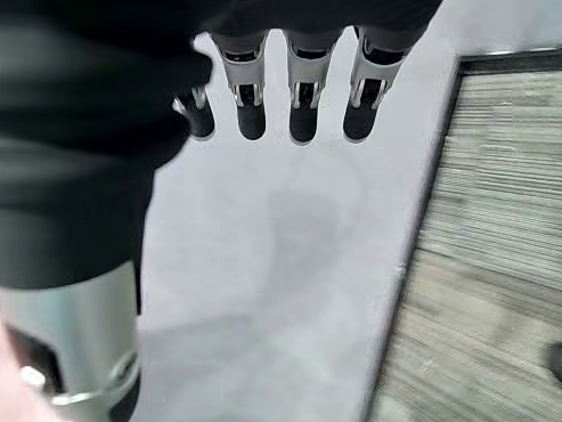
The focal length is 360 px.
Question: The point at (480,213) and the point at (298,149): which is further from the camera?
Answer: point at (480,213)

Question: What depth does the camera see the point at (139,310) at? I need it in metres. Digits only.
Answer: 0.079

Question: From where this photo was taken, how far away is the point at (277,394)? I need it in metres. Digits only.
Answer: 0.529

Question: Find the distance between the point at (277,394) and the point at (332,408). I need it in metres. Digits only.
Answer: 0.173

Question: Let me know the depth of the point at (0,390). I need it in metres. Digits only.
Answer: 0.242

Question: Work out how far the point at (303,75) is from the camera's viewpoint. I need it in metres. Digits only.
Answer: 0.152

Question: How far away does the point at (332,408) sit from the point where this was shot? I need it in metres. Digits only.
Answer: 0.644

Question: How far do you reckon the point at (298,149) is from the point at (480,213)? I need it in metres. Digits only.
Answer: 0.444

